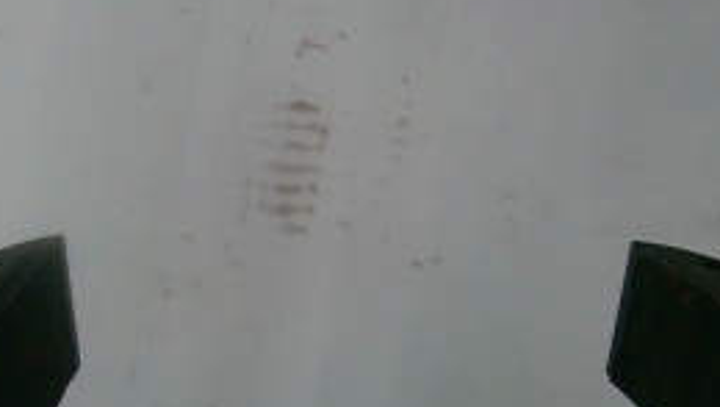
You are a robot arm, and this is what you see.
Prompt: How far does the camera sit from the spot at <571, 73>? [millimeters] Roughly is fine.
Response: About 345 millimeters.

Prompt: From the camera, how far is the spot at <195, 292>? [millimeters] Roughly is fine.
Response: About 319 millimeters.

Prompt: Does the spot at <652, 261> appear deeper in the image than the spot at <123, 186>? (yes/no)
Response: No.

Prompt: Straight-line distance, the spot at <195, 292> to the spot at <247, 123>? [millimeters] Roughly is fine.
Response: About 97 millimeters.

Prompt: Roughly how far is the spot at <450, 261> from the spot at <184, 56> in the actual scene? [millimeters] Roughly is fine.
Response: About 184 millimeters.

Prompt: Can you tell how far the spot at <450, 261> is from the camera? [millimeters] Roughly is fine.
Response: About 334 millimeters.

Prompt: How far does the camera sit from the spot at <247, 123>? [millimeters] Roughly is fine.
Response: About 327 millimeters.

